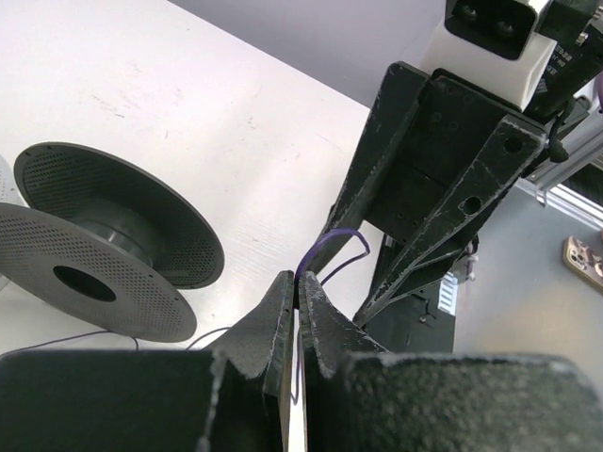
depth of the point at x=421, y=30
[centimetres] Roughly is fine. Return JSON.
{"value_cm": 67}
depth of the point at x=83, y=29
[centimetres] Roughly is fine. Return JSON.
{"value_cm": 63}
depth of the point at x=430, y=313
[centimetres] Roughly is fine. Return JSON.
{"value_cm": 58}
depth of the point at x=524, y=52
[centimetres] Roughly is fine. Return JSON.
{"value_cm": 19}
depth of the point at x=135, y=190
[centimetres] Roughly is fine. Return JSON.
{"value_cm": 32}
